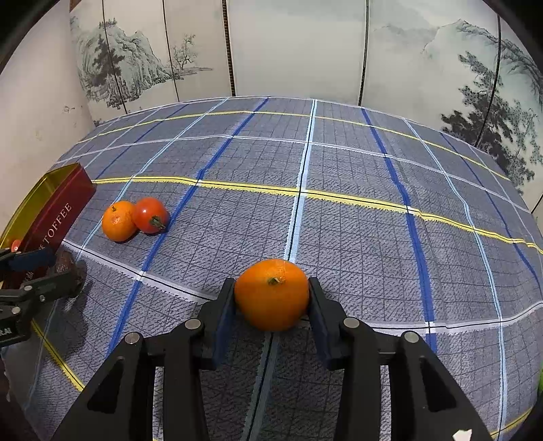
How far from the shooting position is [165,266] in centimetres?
13.9

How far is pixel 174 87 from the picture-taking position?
34.52 inches

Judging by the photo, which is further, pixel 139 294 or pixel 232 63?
pixel 232 63

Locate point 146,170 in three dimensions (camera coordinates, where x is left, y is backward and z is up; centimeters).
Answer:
(16.0, -23.0, 7.9)

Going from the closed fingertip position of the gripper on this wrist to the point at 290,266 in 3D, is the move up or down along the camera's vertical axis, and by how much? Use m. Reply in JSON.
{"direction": "up", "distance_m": 0.018}

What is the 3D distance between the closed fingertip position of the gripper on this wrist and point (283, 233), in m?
0.044

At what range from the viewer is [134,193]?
0.200 m

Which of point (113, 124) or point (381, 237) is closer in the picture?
point (381, 237)

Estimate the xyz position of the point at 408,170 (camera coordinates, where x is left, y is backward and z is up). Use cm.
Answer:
(-17.4, -21.1, 7.6)

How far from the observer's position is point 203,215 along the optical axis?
17.0cm

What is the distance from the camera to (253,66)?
598mm

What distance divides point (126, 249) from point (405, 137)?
42.0 centimetres

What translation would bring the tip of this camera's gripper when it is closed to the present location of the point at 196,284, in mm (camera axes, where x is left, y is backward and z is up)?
(50, -2, 1)

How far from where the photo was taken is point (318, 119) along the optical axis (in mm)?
303

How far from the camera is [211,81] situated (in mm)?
718

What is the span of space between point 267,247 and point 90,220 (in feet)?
0.701

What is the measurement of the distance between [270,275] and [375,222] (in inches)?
4.29

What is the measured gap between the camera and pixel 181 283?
131 millimetres

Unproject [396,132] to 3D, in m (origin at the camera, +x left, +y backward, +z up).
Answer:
(-0.223, -0.287, 0.172)

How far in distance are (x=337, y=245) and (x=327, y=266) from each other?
0.020 meters

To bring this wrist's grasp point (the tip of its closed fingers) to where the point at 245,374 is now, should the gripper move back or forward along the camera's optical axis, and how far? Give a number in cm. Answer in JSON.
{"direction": "back", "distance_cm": 3.5}

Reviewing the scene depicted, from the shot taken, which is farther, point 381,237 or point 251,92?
point 251,92

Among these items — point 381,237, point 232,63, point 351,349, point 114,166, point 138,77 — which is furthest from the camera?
point 138,77

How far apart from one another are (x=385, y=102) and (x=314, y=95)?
0.871 ft

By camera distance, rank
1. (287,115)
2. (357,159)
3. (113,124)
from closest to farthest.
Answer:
(357,159), (287,115), (113,124)

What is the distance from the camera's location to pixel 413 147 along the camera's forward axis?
25.5 cm

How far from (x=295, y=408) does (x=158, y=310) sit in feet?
0.342
